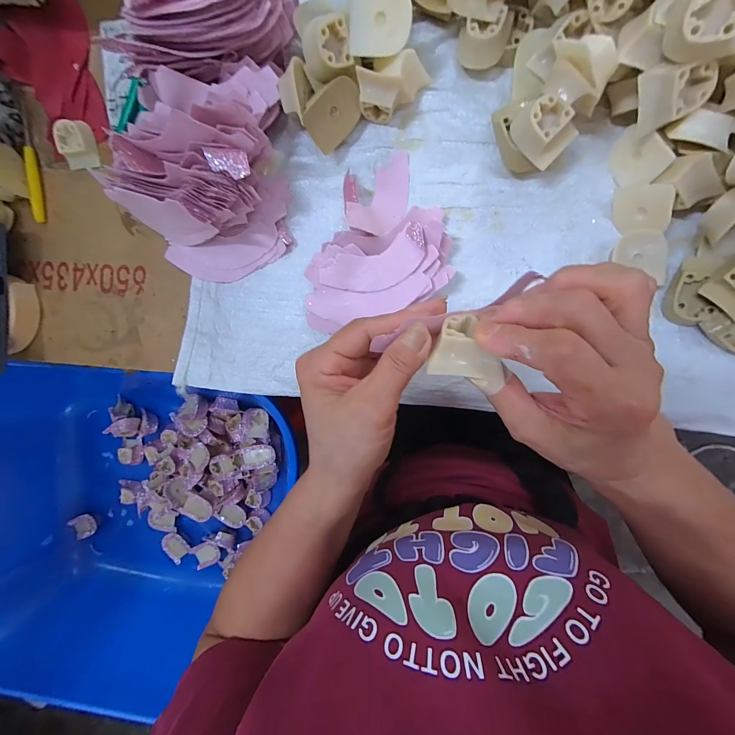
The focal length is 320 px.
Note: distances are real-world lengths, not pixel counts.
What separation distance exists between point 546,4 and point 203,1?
0.274 meters

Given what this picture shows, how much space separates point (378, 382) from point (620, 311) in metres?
0.120

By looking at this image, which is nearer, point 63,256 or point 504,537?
point 504,537

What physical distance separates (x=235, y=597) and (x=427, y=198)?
39.0 cm

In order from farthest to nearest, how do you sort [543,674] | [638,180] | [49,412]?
1. [49,412]
2. [638,180]
3. [543,674]

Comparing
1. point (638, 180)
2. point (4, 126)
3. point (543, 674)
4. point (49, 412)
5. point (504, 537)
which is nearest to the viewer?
point (543, 674)

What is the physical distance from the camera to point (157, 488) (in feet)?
1.884

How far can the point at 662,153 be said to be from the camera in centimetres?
25.8

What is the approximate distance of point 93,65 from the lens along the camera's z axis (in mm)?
334

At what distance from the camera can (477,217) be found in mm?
314

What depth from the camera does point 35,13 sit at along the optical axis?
1.050ft

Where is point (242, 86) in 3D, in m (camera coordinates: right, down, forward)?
(-0.108, -0.243, 0.277)

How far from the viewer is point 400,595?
184 mm

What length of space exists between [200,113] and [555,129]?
0.279 meters

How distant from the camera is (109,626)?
27.64 inches

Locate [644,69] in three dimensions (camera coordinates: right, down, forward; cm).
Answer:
(20.3, -21.9, 23.5)

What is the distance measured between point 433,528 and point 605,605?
0.333ft

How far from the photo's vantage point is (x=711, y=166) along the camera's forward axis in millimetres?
243

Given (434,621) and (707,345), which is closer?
(434,621)

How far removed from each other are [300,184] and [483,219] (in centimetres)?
18.8

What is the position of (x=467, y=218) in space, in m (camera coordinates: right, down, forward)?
(0.099, -0.147, 0.316)

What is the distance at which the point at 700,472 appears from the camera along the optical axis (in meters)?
0.197

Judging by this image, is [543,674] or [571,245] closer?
[543,674]
